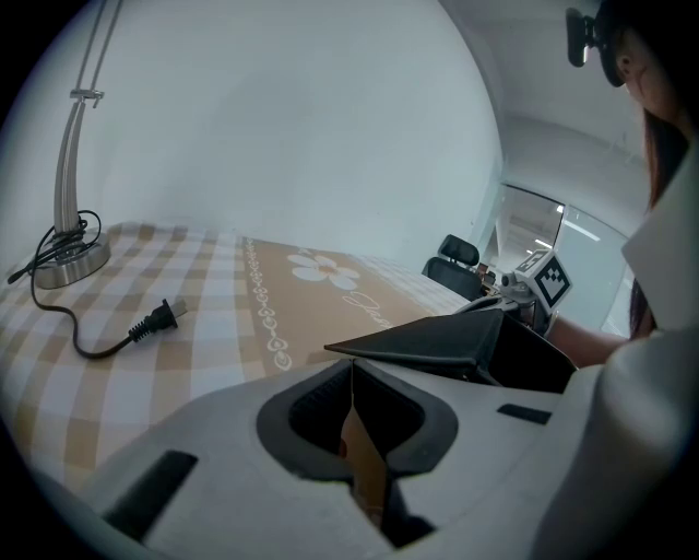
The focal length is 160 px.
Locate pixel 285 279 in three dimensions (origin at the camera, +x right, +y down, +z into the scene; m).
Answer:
(-0.110, 0.000, 0.272)

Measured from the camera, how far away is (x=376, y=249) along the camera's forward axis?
70.6 centimetres

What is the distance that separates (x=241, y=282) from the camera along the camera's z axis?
0.712 ft

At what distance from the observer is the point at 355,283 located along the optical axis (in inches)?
14.01

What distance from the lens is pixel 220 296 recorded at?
0.566 feet

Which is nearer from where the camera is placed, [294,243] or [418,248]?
[294,243]

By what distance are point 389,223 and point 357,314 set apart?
0.550 m

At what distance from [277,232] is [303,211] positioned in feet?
0.308

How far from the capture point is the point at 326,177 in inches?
17.11

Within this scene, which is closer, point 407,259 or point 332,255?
point 332,255

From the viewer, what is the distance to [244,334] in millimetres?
142

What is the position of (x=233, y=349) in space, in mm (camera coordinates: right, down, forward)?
(-103, 62, 122)

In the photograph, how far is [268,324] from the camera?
0.544ft

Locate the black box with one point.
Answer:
[460, 343]

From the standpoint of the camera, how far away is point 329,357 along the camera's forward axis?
0.155 m

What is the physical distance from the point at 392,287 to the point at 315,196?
1.109 ft

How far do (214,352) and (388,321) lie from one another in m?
0.228

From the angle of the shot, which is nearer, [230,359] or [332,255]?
[230,359]
